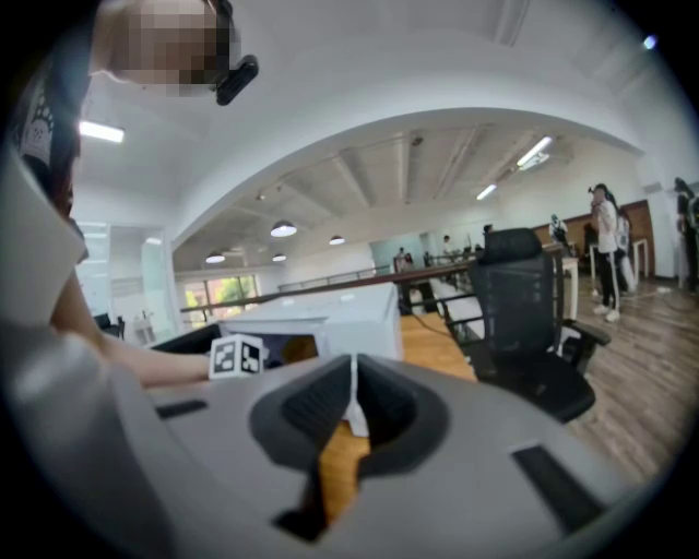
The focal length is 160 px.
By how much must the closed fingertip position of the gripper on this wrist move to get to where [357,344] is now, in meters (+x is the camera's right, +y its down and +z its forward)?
(0.012, 0.047, 0.111)

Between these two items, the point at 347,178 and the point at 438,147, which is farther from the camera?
the point at 347,178

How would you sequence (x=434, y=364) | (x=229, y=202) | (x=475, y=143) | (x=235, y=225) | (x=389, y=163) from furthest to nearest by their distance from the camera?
(x=235, y=225) → (x=389, y=163) → (x=475, y=143) → (x=229, y=202) → (x=434, y=364)

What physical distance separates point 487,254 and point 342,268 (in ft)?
17.53

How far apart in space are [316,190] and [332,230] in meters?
1.85

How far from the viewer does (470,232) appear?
4.87 meters

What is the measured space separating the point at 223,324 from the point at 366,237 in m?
5.69

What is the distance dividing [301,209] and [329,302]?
5.37 metres

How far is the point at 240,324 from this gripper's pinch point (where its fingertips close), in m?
0.33

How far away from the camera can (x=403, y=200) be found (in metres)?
5.44

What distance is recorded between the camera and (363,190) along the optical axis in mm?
4925

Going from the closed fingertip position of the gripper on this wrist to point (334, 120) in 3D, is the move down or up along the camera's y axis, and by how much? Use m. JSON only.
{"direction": "up", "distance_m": 1.303}

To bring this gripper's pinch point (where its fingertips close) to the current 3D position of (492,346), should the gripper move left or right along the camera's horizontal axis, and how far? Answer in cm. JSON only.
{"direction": "right", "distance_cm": 79.4}

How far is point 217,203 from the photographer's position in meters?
1.51

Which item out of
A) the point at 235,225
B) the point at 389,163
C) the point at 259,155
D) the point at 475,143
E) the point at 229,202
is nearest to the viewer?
the point at 259,155

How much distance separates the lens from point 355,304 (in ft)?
1.00

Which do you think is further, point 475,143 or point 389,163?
point 389,163

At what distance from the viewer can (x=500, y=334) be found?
0.71m

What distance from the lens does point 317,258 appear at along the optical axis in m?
6.18

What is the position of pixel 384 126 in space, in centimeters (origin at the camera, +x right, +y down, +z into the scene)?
(24.1, -114.8, 102.0)

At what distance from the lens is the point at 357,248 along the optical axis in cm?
585.1

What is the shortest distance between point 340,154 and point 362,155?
1.723 ft

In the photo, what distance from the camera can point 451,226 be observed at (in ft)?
16.61

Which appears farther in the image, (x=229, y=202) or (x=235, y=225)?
(x=235, y=225)

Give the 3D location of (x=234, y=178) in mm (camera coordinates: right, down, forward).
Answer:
(-1279, -1007, 1381)

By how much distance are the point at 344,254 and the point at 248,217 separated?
3.49 meters

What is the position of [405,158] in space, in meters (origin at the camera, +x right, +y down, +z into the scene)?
(1.232, -2.727, 3.377)
